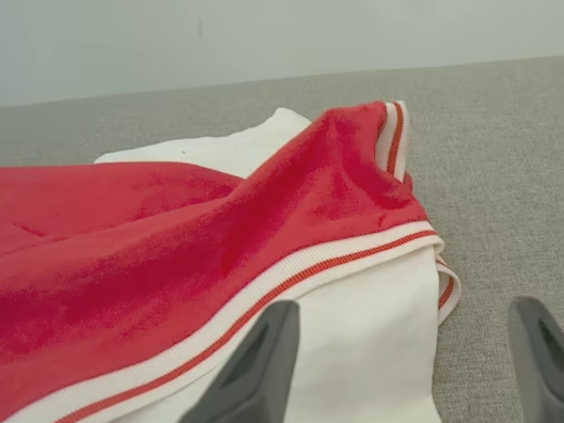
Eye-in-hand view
How far is pixel (140,89) from where the picture was taken (centimetres)? Use a full sentence.
From the viewpoint of this photo, pixel (140,89) is 68.6 cm away.
How far is pixel (42,387) from where the picture was taken (centimetres)? Use a full sentence.
From the viewpoint of this photo, pixel (42,387) is 18.7 cm away.
How far is pixel (270,38) from where the picture was taken (centimetres)? Use a full sentence.
From the viewpoint of this photo, pixel (270,38) is 63.7 cm away.
How far is pixel (44,349) from where the picture was taken (centimetres)? Use a full sentence.
From the viewpoint of this photo, pixel (44,349) is 21.3 cm away.
How far is pixel (244,36) from where the picture was taken (centimetres)? Use a full sentence.
From the viewpoint of this photo, pixel (244,36) is 64.0 cm away.
How far is pixel (365,396) from where the picture was taken (centimetres)? Use a full sentence.
From the viewpoint of this photo, pixel (365,396) is 16.6 cm away.
Find the distance between pixel (124,24) and the camera. Use centimetres. Use a full sentence.
The z-distance from the camera to pixel (124,24) is 65.1 cm.
Distance from pixel (365,396) to pixel (140,89) (centimetres)? Use a full sentence.
Between pixel (140,89) and pixel (365,396), the distance is 58.4 cm.
